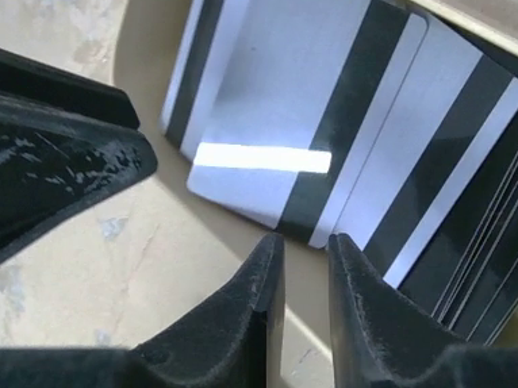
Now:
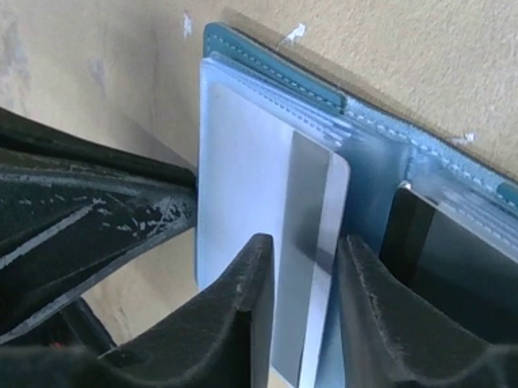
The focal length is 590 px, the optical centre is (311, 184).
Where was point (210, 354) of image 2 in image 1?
on the gripper
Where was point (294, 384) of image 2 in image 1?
out of view
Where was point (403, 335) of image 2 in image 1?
on the gripper
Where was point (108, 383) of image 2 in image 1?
on the gripper
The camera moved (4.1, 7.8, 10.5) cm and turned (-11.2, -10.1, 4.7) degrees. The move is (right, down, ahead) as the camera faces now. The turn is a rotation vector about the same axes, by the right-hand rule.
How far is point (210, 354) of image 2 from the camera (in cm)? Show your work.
Match in image 1: it moves with the camera, so can't triangulate
Depth by eye ≈ 7.5 cm
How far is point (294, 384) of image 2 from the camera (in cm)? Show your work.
Match in image 1: out of view, so can't triangulate
Depth by eye ≈ 17.6 cm
